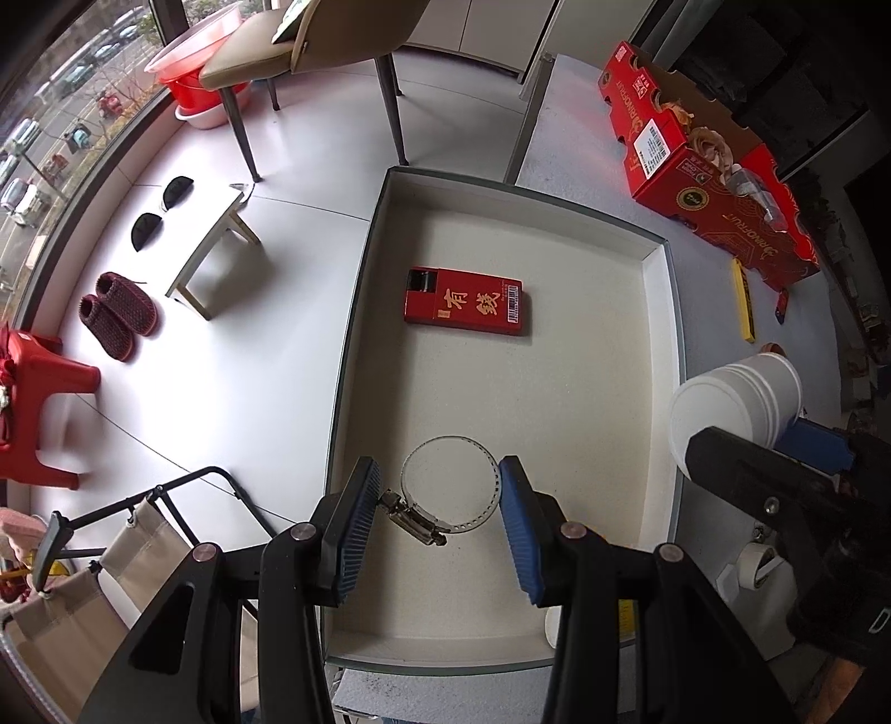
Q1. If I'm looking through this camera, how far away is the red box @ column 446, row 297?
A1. 18.8 centimeters.

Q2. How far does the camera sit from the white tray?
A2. 20.0 centimeters.

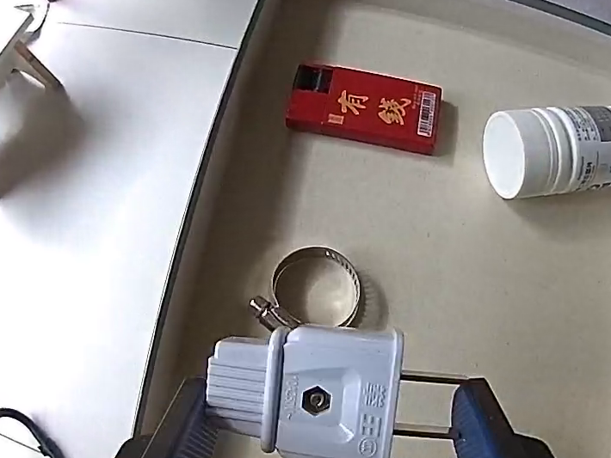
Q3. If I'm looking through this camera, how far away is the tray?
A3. 22.7 centimeters.

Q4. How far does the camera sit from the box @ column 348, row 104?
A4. 23.0 centimeters.

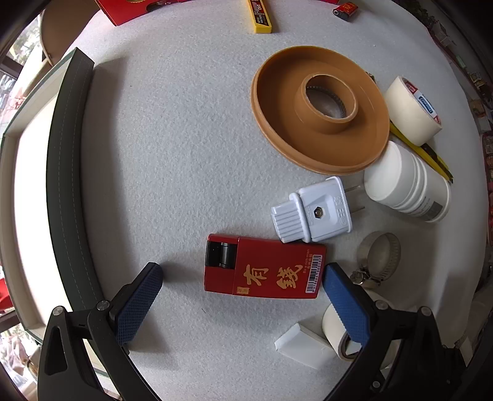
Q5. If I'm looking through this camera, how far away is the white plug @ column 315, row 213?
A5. 9.4 centimeters.

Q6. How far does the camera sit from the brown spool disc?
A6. 9.0 centimeters.

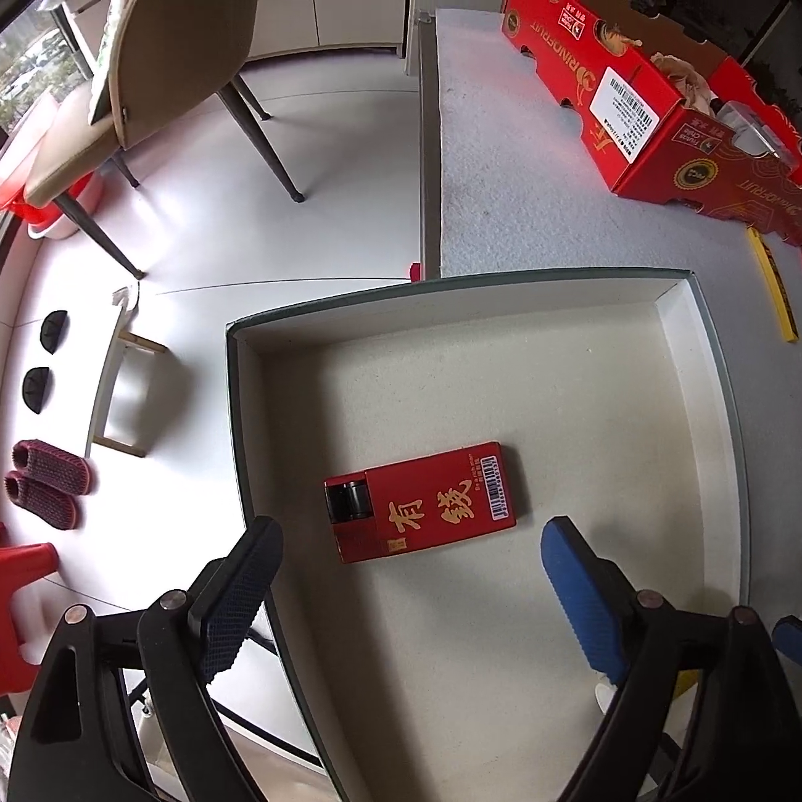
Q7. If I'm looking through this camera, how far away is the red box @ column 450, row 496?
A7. 13.6 centimeters.

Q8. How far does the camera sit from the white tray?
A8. 13.6 centimeters.

